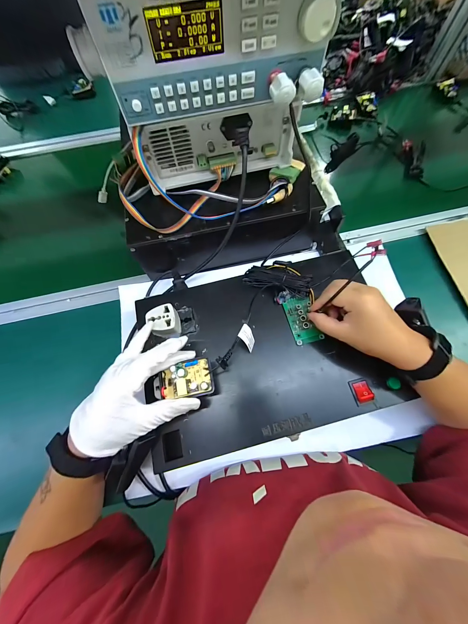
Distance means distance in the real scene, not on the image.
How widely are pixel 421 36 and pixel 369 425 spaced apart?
0.94 meters

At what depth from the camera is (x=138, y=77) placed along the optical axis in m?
0.21

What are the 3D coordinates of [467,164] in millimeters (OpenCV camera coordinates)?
(609, -384, 611)

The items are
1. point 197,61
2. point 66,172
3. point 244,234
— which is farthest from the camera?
point 66,172

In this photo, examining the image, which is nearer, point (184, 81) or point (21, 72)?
point (184, 81)

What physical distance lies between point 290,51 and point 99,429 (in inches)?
15.97

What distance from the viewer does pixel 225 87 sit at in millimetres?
235

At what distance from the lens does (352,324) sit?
27.0 centimetres

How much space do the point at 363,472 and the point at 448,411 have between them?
0.438 feet

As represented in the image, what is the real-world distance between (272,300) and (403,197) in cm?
62.9

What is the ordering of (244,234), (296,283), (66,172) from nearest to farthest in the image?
(296,283) → (244,234) → (66,172)

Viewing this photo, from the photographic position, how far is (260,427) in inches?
11.70

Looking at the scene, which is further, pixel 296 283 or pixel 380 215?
pixel 380 215

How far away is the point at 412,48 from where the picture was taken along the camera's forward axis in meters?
0.60

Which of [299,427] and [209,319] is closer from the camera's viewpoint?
[299,427]

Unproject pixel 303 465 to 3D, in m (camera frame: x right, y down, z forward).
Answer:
(0.083, 0.185, 0.291)

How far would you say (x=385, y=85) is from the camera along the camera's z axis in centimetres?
59.9

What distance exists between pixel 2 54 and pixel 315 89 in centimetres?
103.0

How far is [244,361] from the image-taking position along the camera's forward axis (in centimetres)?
32.5

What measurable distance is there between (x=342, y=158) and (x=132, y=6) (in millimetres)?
505

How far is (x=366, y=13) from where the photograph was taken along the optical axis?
603 millimetres

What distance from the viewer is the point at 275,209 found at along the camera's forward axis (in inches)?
13.94

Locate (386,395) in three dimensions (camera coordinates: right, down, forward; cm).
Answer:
(19.0, 10.5, 30.1)
